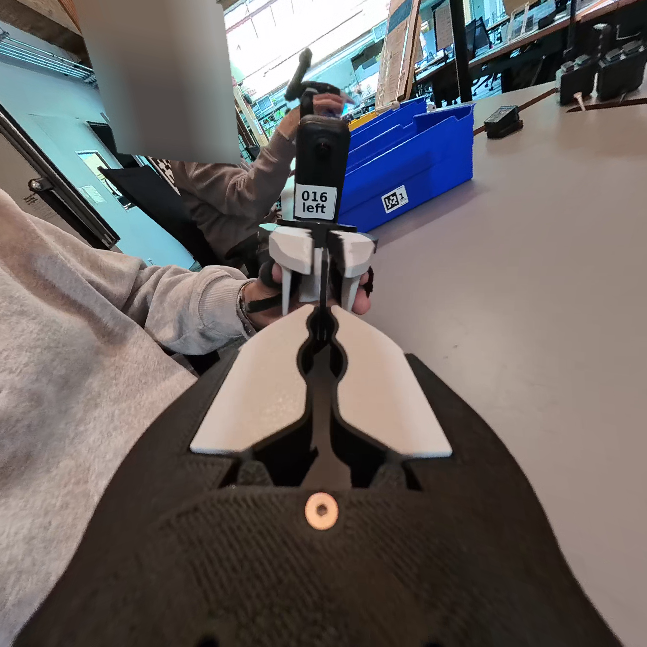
What's the camera depth reading for the blue bin @ (413, 168)?
Around 424mm.

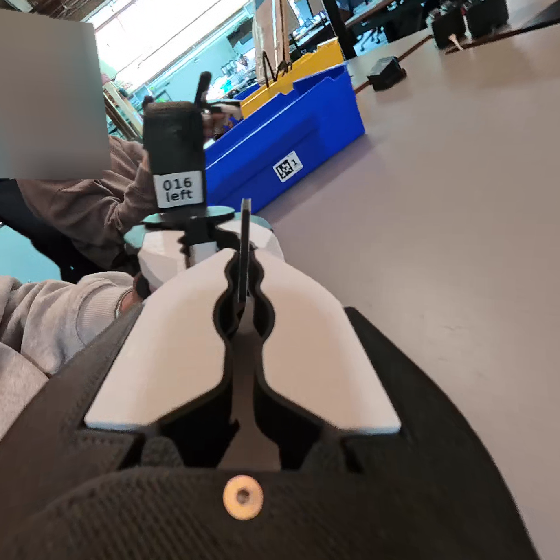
What's the camera depth reading for the blue bin @ (277, 142)?
Around 473mm.

